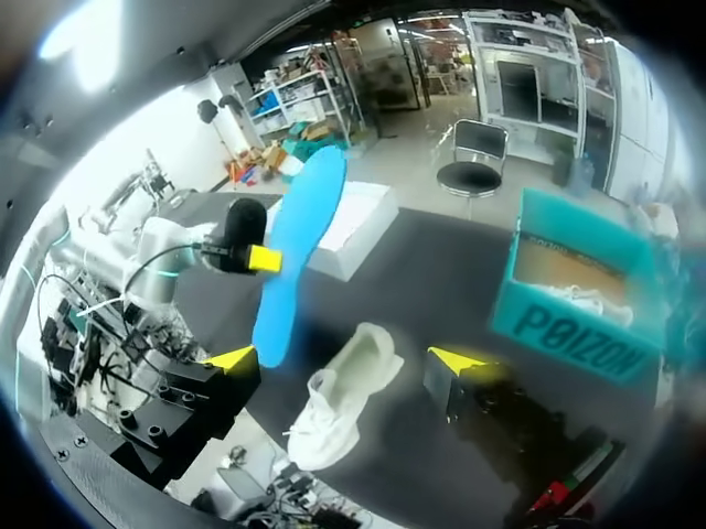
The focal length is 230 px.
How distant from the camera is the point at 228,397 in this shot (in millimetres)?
77

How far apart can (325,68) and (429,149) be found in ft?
6.136

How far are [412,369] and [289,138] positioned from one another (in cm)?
357.0

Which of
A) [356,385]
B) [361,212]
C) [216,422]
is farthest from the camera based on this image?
[361,212]

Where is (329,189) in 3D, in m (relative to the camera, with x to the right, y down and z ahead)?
(-0.016, -0.073, 0.210)

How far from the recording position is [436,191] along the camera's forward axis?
6.558 feet

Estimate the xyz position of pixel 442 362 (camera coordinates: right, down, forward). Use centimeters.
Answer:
(4.1, 4.0, 8.6)

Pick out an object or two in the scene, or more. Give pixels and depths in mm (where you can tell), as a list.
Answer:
- teal shoebox [578,304]
- insole [292,259]: 229 mm

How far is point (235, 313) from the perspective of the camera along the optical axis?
0.620 meters

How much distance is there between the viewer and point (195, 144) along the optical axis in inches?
133.29

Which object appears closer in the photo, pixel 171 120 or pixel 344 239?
pixel 344 239

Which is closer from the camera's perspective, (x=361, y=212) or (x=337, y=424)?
(x=337, y=424)

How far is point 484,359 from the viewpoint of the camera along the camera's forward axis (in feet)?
1.142

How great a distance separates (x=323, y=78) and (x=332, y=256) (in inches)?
129.98

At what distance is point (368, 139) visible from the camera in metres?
3.146

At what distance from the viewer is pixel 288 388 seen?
0.428m

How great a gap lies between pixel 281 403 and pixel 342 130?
11.430 feet

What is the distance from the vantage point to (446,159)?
2.363m
